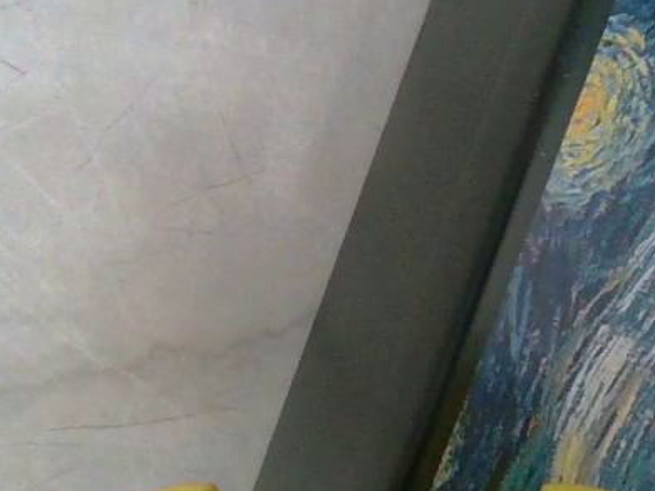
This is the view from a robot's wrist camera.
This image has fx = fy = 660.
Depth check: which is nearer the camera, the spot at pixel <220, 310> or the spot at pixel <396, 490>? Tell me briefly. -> The nearer one is the spot at pixel <396, 490>.
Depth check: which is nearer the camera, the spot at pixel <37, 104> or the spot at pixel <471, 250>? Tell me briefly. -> The nearer one is the spot at pixel <471, 250>.
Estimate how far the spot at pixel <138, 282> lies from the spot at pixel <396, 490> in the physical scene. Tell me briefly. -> Just about 92 mm.
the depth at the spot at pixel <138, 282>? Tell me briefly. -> 155 mm, roughly.
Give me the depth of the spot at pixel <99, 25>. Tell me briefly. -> Around 147 mm.
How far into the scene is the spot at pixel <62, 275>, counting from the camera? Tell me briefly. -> Roughly 152 mm from the viewpoint.
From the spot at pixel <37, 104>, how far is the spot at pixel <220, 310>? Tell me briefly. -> I'd say 60 mm.
